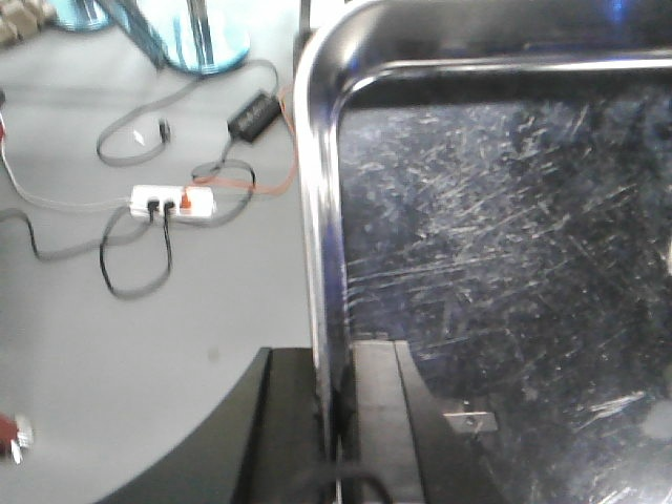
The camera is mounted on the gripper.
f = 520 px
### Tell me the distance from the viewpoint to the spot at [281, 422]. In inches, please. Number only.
3.6

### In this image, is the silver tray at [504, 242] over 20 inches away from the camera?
no

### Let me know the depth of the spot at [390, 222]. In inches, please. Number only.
7.6

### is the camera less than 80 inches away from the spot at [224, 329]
yes

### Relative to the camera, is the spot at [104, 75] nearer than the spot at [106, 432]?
no

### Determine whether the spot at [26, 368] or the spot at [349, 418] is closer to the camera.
spot at [349, 418]

